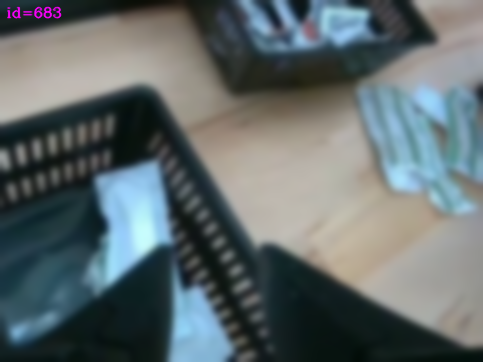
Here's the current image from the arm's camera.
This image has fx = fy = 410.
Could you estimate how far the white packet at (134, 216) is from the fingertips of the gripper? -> 8.8 centimetres
